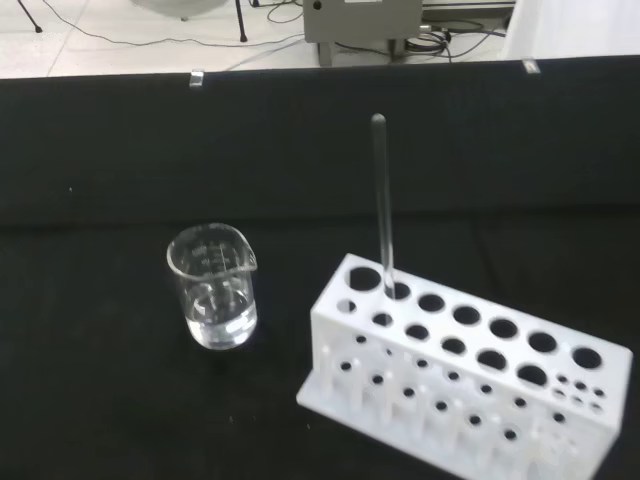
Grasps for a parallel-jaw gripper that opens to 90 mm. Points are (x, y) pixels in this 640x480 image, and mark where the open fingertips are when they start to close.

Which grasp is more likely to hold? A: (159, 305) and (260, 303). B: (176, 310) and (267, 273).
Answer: B

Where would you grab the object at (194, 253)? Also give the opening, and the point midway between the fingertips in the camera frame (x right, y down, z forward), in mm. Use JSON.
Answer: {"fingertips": [[160, 283], [263, 261]], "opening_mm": 90, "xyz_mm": [-96, 28, 535]}

